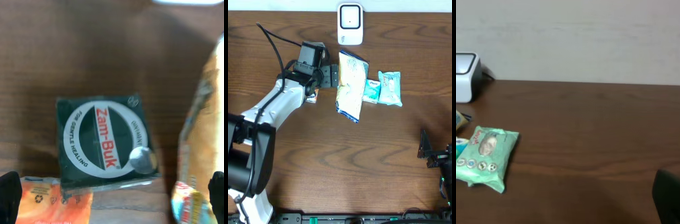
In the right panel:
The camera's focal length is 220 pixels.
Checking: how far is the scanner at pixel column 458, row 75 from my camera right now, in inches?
18.0
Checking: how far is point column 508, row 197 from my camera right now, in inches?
10.9
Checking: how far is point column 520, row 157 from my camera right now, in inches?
13.6
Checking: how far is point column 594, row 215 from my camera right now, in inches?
10.6
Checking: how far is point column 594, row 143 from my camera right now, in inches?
15.2
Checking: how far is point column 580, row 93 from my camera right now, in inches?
21.8
